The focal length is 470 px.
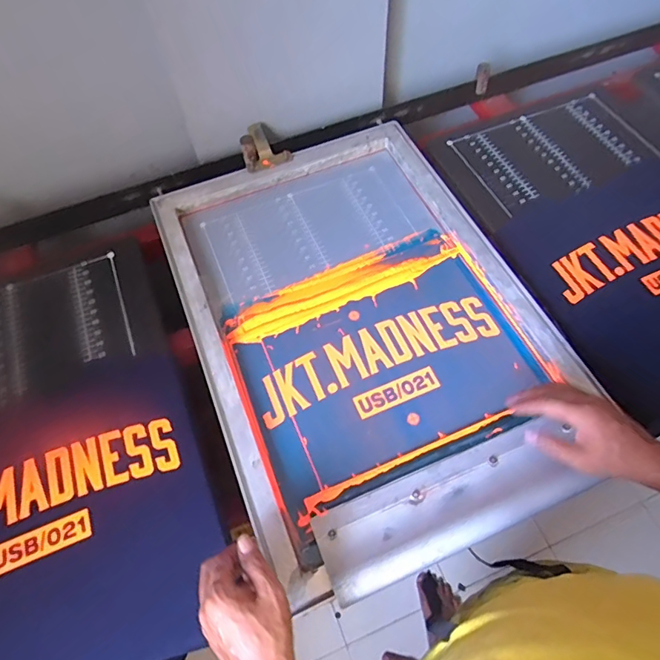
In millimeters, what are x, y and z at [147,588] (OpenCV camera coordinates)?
(-220, 312, 569)

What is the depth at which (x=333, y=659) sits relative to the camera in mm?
1115

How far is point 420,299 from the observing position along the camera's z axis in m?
0.71

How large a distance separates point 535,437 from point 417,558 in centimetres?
17.7

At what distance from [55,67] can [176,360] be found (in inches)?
20.68

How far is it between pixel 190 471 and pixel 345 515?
204mm

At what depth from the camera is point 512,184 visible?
81.6 centimetres

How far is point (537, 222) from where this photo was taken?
890mm

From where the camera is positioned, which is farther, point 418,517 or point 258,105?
point 258,105

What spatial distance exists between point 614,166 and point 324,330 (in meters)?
0.62

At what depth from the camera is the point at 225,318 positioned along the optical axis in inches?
27.59

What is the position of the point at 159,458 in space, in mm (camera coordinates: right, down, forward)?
(-218, 165, 604)

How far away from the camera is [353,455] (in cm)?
59.9

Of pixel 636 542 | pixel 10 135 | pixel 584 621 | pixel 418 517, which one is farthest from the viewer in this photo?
pixel 636 542

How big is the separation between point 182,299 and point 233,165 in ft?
0.98

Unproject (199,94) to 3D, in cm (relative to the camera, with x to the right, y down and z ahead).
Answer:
(-23.2, -41.8, 83.7)

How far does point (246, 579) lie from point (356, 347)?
13.05 inches

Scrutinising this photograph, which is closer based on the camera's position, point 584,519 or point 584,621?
point 584,621

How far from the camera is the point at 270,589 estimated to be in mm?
419

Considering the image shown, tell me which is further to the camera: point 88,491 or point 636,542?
point 636,542

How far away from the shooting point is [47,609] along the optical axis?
0.54 m

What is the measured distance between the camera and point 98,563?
0.56 meters

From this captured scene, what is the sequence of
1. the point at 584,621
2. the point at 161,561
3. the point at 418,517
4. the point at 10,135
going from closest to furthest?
the point at 584,621 → the point at 418,517 → the point at 161,561 → the point at 10,135
